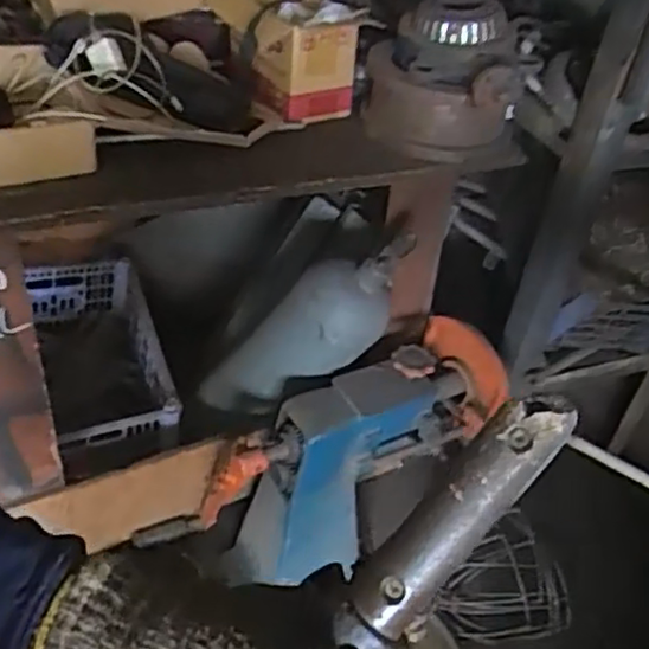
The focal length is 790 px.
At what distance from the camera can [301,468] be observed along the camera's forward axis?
3.964 ft

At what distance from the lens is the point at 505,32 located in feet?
3.52

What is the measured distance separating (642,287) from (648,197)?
0.491ft

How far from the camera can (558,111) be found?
44.70 inches

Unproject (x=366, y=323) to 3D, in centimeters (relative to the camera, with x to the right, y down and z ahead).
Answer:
(6.2, -0.1, 116.8)

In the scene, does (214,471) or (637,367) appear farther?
(637,367)

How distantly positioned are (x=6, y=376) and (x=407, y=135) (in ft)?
2.09

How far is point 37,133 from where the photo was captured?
3.009 feet

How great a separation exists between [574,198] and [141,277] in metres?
1.02

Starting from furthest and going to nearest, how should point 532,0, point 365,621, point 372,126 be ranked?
point 532,0, point 372,126, point 365,621

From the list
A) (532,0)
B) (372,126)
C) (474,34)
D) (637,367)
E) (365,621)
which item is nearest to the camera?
(365,621)

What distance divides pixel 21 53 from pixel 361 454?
747 mm

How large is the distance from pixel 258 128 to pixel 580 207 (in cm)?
46.5

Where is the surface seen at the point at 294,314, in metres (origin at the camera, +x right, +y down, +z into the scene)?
(-0.047, -0.016, 1.204)

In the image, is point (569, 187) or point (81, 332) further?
point (81, 332)

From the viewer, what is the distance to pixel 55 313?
63.49 inches

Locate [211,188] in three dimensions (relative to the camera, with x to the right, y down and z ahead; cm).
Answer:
(-13.9, -16.7, 95.8)

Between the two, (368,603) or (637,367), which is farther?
(637,367)

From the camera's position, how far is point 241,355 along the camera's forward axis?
1.32 meters

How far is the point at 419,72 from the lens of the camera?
1.05m

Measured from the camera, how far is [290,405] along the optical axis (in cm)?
122.8

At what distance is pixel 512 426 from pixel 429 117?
0.85 metres

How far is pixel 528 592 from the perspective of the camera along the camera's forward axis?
1366 millimetres
